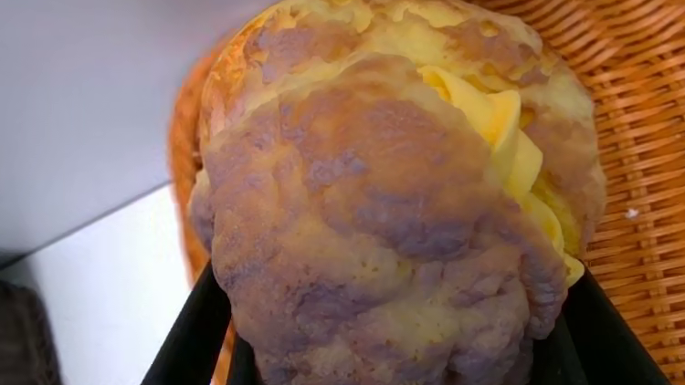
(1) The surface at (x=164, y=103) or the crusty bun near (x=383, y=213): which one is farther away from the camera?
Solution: It would be the surface at (x=164, y=103).
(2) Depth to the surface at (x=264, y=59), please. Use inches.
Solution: The camera is 3.9in from the surface at (x=264, y=59).
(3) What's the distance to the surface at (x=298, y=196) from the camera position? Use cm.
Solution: 8.4cm or so.
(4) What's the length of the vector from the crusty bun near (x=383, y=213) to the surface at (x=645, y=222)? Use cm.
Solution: 16.2cm
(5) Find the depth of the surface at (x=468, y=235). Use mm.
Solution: About 82mm.
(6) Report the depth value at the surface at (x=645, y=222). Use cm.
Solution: The surface at (x=645, y=222) sits about 20.6cm away.
